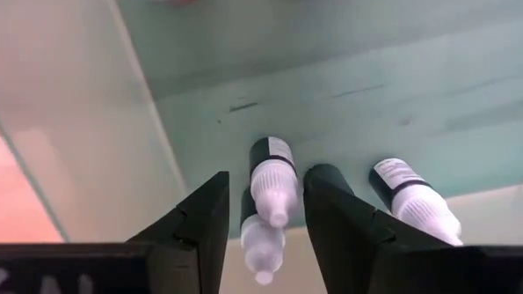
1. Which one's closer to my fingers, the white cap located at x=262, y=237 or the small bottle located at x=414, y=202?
It's the white cap that's closer.
